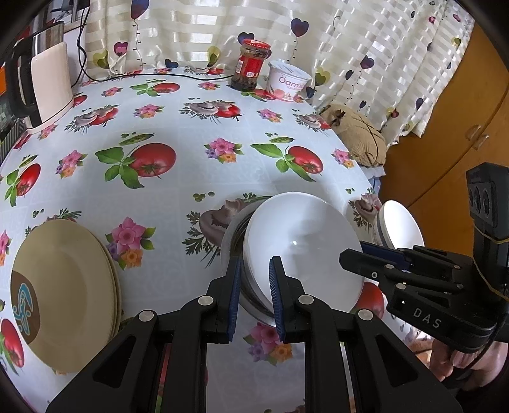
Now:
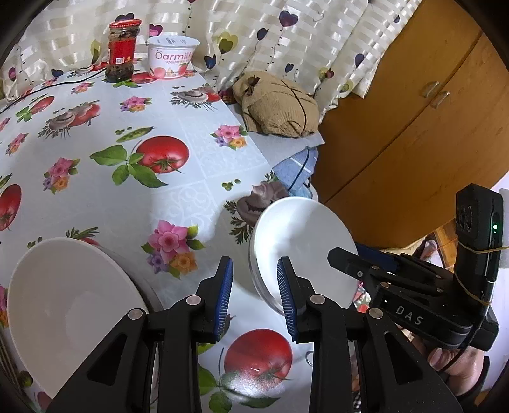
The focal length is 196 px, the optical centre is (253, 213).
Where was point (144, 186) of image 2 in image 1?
[302, 178]
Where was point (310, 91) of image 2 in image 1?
[378, 127]
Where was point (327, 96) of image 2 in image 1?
[391, 133]
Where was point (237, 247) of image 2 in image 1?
[357, 229]
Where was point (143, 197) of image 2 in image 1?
[303, 185]
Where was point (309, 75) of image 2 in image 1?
[378, 112]
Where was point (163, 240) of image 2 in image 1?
hidden
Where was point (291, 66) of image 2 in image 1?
[364, 103]
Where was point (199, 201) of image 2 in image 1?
[335, 196]
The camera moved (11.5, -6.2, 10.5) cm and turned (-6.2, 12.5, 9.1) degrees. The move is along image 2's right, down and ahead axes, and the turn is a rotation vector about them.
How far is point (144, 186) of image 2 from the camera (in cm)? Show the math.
Same point in image 1: (302, 178)
Lens distortion: too large to triangulate
Depth ≈ 18.5 cm
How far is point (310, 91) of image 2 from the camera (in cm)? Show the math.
Same point in image 1: (378, 127)
Lens distortion: too large to triangulate
Depth ≈ 68.4 cm
